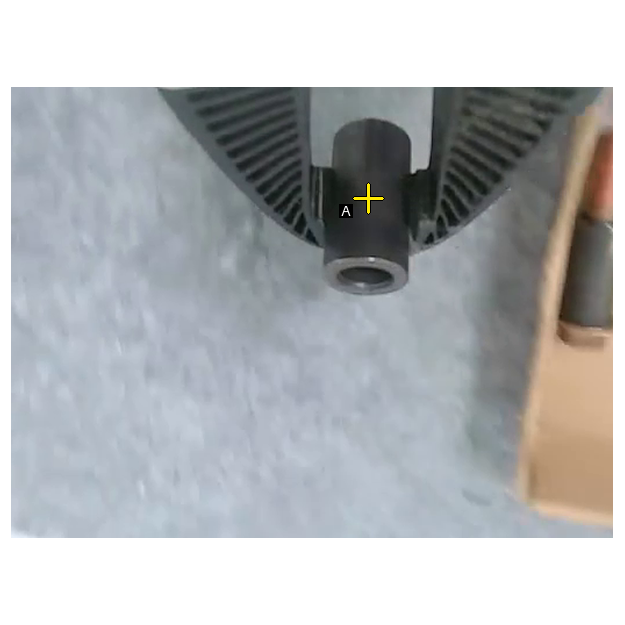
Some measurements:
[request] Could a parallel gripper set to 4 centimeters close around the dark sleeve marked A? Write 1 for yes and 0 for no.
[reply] 1
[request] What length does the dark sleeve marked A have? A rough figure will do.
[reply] 4 centimeters.
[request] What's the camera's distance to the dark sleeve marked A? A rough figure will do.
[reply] 11 centimeters.
